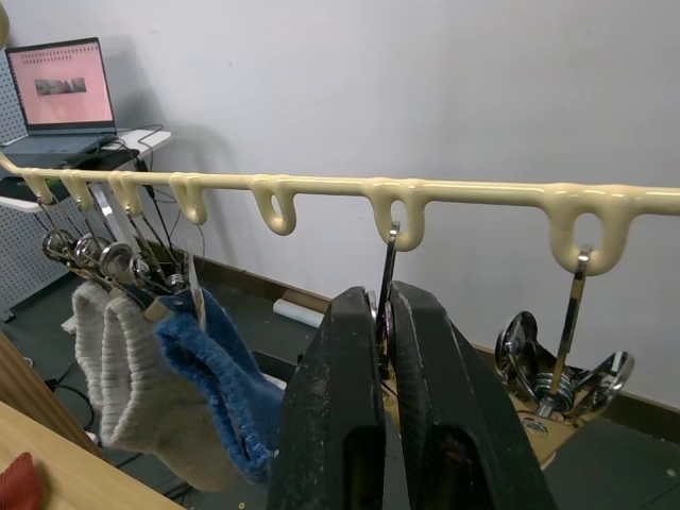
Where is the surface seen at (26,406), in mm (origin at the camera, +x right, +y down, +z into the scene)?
(-350, 168, 456)

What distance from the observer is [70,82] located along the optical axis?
1.103 metres

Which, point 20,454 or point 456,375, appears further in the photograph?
point 20,454

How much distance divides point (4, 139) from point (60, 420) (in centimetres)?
113.9

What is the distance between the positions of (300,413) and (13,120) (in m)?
1.619

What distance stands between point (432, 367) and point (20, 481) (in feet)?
1.302

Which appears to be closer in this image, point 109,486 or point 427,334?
point 427,334

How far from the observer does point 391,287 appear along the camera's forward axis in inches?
3.97

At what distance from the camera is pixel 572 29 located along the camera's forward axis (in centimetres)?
65.1

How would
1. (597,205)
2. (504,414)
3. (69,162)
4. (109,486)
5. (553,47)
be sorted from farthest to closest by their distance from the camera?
(69,162) > (553,47) > (109,486) > (597,205) > (504,414)

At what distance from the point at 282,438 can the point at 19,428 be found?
16.76 inches

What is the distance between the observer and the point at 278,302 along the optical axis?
4.288 ft

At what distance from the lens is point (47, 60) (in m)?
1.102

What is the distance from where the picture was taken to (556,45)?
26.43 inches

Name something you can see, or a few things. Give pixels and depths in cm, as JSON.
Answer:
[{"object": "laptop", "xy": [61, 87], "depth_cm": 111.7}]

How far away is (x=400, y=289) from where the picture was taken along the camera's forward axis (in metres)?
0.096

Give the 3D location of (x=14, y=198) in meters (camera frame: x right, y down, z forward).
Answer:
(-0.715, -0.127, 0.897)

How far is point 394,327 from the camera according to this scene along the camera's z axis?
0.089 m
